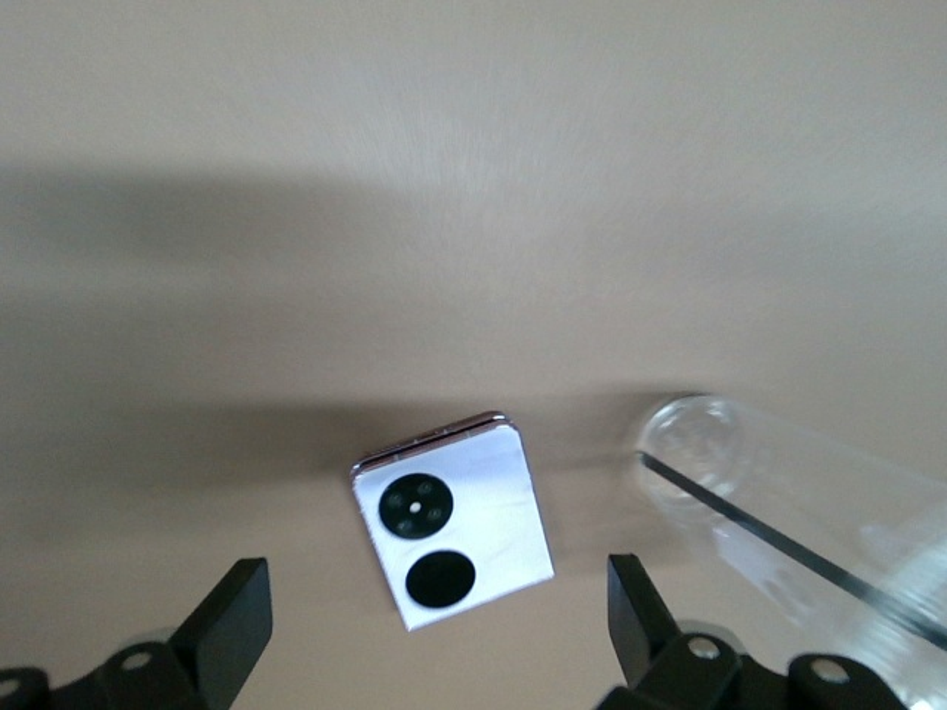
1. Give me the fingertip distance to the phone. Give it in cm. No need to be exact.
8
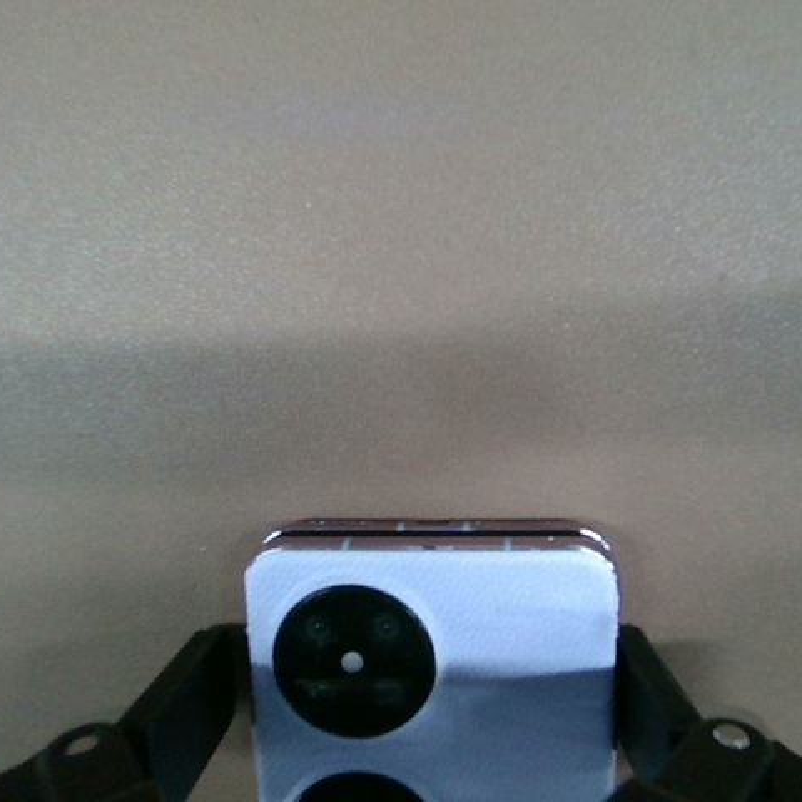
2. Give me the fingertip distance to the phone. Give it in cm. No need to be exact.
4
